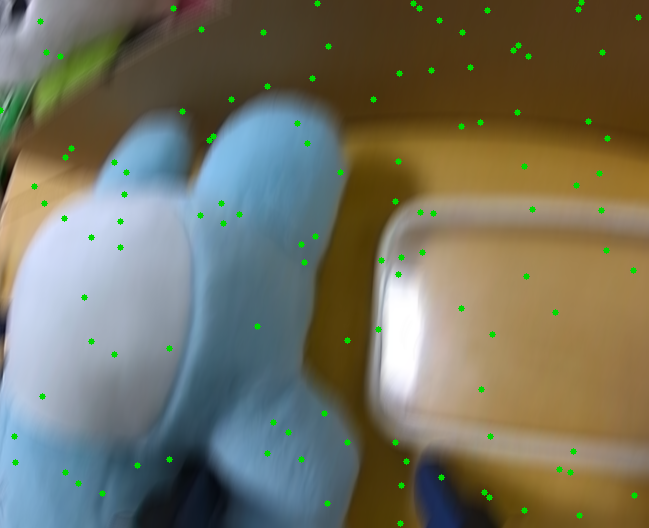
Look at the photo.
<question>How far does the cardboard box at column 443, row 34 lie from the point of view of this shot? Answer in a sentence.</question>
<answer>The depth is 94 mm.</answer>
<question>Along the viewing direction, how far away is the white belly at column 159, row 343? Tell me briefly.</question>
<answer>Roughly 83 mm.</answer>
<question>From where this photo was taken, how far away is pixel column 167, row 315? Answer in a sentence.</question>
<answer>I'd say 84 mm.</answer>
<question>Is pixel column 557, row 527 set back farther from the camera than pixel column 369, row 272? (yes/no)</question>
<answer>No</answer>
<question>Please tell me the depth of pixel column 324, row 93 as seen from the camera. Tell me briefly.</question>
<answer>Roughly 140 mm from the viewpoint.</answer>
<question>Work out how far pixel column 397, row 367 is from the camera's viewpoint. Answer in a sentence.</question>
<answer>Its depth is about 131 mm.</answer>
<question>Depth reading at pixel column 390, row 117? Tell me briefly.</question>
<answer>Looks like 150 mm.</answer>
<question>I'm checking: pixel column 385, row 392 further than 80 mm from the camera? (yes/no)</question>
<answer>Yes</answer>
